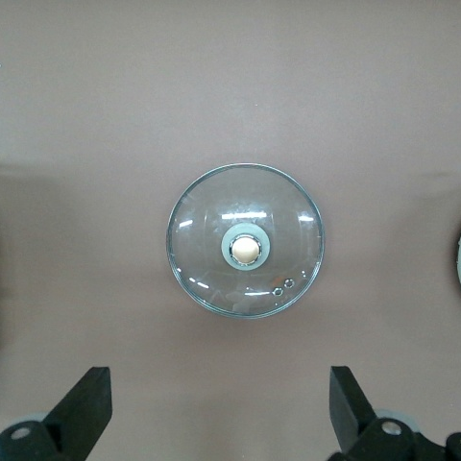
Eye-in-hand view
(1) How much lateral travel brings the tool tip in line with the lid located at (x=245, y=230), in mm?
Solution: 10mm to the right
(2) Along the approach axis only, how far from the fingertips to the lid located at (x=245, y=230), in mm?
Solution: about 374mm
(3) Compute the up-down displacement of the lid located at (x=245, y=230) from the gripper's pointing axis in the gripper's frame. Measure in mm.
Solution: 36mm up
